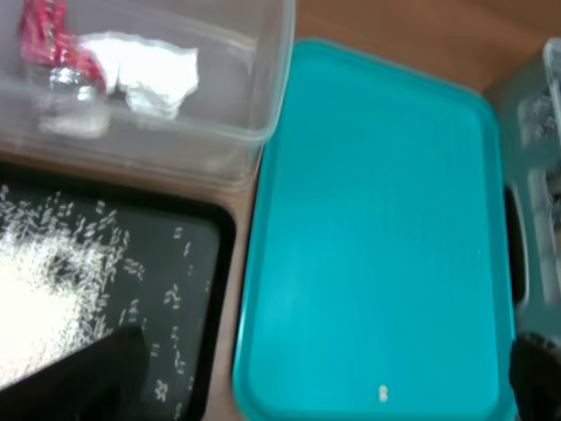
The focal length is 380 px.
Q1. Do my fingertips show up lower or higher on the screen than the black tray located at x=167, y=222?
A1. In the photo, the fingertips appear lower than the black tray located at x=167, y=222.

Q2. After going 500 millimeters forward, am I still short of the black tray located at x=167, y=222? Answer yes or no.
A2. no

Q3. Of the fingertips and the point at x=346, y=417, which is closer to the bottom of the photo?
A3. The point at x=346, y=417 is closer to the bottom edge than the fingertips.

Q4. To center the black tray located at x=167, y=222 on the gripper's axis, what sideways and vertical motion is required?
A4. Go 14.6 centimeters to the left and 8.7 centimeters down.

